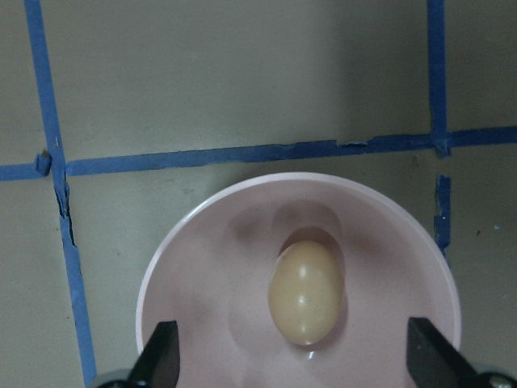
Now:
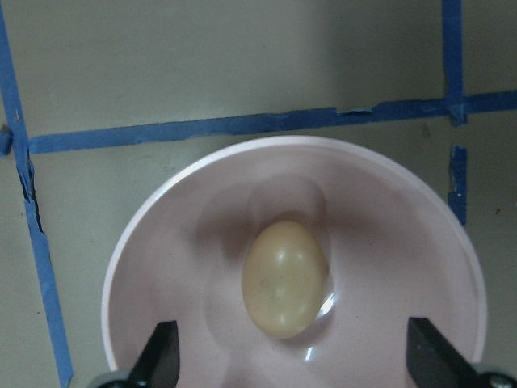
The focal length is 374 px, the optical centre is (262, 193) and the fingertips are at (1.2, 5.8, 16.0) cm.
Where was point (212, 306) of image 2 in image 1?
[238, 315]
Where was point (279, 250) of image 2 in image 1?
[301, 267]
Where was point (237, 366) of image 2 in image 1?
[255, 369]
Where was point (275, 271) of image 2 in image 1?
[298, 285]
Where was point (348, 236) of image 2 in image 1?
[358, 253]
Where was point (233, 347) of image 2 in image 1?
[255, 352]
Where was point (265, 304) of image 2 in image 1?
[288, 314]
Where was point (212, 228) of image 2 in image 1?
[236, 246]
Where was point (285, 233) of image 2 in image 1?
[306, 251]
